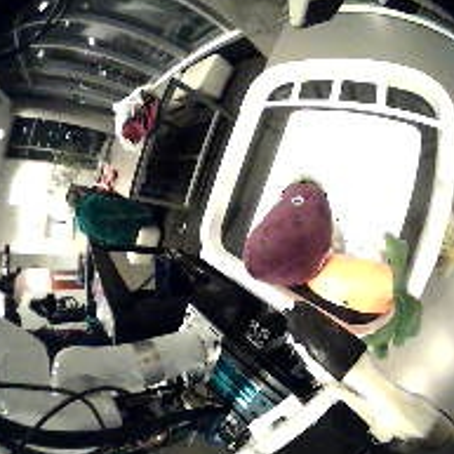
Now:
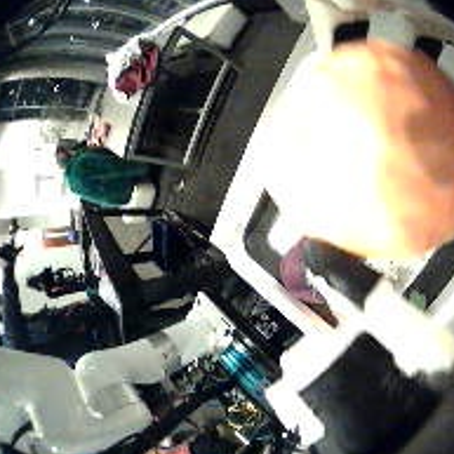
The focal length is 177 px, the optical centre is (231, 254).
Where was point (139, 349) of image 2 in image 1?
[121, 352]
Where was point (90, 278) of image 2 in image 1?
[91, 307]
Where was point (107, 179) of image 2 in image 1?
[114, 220]
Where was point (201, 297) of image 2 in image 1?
[190, 309]
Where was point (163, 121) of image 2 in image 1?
[165, 169]
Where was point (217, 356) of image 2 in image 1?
[208, 375]
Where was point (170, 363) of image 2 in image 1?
[151, 370]
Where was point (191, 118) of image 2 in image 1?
[190, 164]
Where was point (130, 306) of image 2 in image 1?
[124, 325]
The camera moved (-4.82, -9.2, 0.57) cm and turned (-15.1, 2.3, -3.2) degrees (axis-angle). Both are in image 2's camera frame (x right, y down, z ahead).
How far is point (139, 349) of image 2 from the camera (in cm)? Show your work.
Same point in image 1: (121, 352)
Lens distortion: too large to triangulate
Depth by eye ≈ 29.6 cm
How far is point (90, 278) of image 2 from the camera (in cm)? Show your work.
Same point in image 1: (91, 307)
Lens distortion: too large to triangulate
Depth by eye ≈ 85.3 cm
